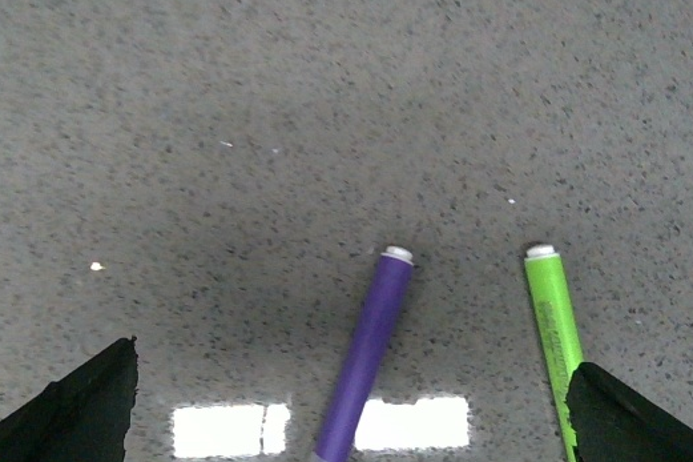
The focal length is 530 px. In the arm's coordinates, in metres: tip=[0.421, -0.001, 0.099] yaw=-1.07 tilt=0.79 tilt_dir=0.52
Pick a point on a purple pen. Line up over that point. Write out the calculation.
Purple pen: at (381, 308)
Where the gripper would land: (323, 379)
Error right in the image ≈ 0.024 m
Error up in the image ≈ 0.030 m
Image right, in the arm's axes = (cos(yaw), sin(yaw)) = (cos(-1.07), sin(-1.07)) = (0.480, -0.877)
Image up, in the arm's axes = (-sin(yaw), cos(yaw)) = (0.877, 0.480)
Move = error right × image right + error up × image up = 0.024 × (0.480, -0.877) + 0.030 × (0.877, 0.480) = (0.038, -0.007) m
Target = tip + move = (0.421, -0.001) + (0.038, -0.007) = (0.459, -0.008) m
Distance to move = √(0.038² + (-0.007)²) = 0.039 m
Lined up to begin with (within 0.02 m)? 0.039 ≥ 0.02, so no
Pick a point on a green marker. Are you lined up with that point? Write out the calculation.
Green marker: at (543, 265)
Where the gripper would land: (323, 379)
Error right in the image ≈ 0.099 m
Error up in the image ≈ 0.051 m
Image right, in the arm's axes = (cos(yaw), sin(yaw)) = (cos(-1.07), sin(-1.07)) = (0.480, -0.877)
Image up, in the arm's axes = (-sin(yaw), cos(yaw)) = (0.877, 0.480)
Move = error right × image right + error up × image up = 0.099 × (0.480, -0.877) + 0.051 × (0.877, 0.480) = (0.092, -0.062) m
Target = tip + move = (0.421, -0.001) + (0.092, -0.062) = (0.513, -0.063) m
Distance to move = √(0.092² + (-0.062)²) = 0.111 m
Lined up (within 0.02 m)? 0.111 ≥ 0.02, so no
